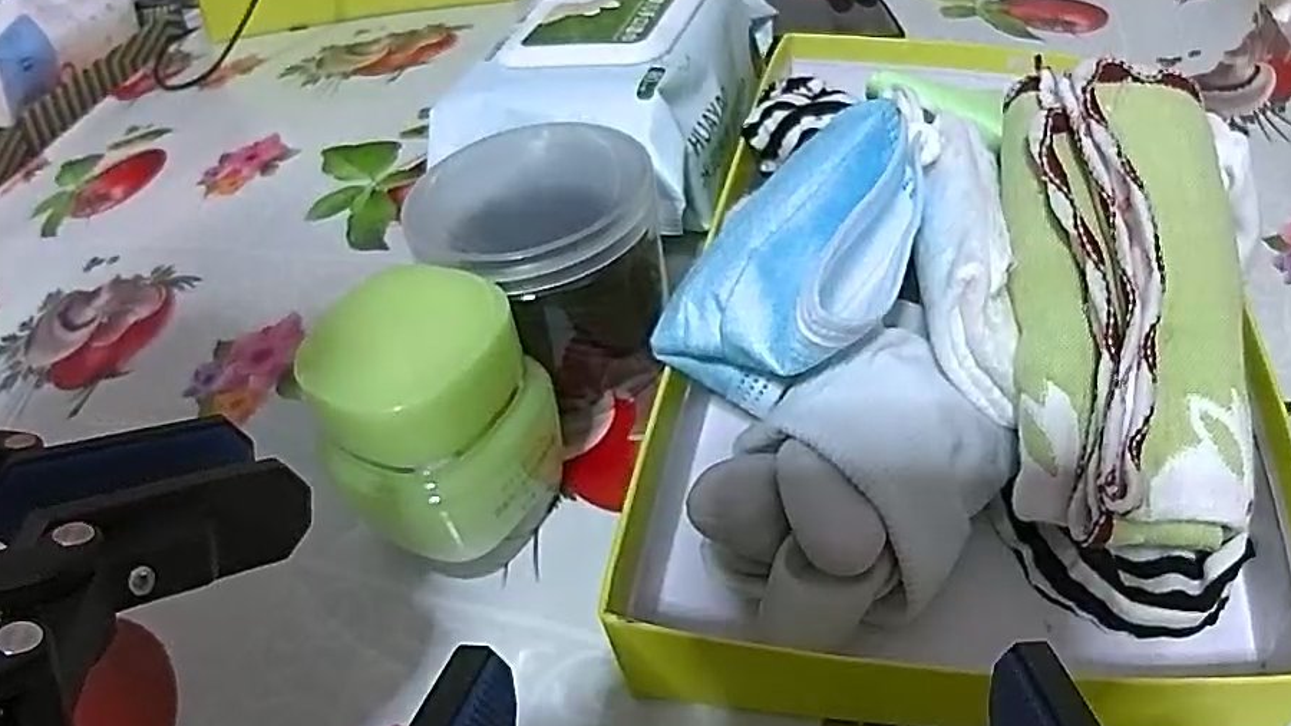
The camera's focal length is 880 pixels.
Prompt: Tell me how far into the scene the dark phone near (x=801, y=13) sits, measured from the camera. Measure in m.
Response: 0.431 m

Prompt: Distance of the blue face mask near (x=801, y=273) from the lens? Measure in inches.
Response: 7.1 in

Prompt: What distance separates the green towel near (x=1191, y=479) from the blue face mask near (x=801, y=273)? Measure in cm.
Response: 9.2 cm

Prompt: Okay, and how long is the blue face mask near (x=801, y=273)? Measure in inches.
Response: 2.9 in

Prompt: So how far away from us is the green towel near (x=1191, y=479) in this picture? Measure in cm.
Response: 16.5 cm

